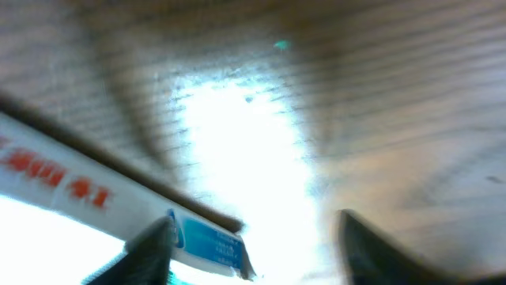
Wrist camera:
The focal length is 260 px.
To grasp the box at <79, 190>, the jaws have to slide left.
